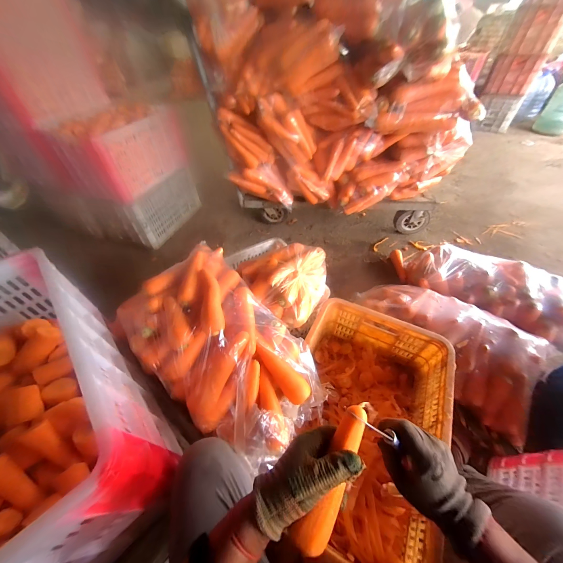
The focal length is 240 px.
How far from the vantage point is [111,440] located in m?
0.272

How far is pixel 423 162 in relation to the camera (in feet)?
3.260

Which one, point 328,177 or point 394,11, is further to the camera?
point 328,177

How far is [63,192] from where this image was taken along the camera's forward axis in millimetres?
1266

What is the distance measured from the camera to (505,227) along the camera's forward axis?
1391 mm

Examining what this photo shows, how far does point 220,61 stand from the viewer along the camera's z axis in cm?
86.6

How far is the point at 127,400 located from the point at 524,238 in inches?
77.76

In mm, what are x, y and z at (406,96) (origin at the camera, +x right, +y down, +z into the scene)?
(423, -626, 826)

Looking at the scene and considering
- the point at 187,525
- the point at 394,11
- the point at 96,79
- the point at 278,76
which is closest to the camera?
the point at 187,525

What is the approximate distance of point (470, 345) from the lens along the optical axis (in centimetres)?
75.3

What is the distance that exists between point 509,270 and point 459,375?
0.492 metres

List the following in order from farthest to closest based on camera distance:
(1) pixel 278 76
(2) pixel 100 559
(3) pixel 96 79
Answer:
1. (3) pixel 96 79
2. (1) pixel 278 76
3. (2) pixel 100 559

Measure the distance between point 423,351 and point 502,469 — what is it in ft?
1.188

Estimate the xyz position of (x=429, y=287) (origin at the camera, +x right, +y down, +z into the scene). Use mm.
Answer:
(581, 23, 954)

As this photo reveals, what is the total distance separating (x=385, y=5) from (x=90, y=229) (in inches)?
62.49

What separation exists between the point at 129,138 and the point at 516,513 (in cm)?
157.9

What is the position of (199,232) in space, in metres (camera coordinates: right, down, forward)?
(-0.525, -0.315, 1.566)

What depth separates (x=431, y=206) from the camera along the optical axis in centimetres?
126.5

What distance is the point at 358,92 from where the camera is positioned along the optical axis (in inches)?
34.13

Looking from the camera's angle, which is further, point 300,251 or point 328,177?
point 328,177

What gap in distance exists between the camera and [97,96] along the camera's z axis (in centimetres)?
133.8

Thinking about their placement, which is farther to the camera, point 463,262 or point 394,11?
point 463,262

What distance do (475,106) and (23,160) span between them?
191.2 cm
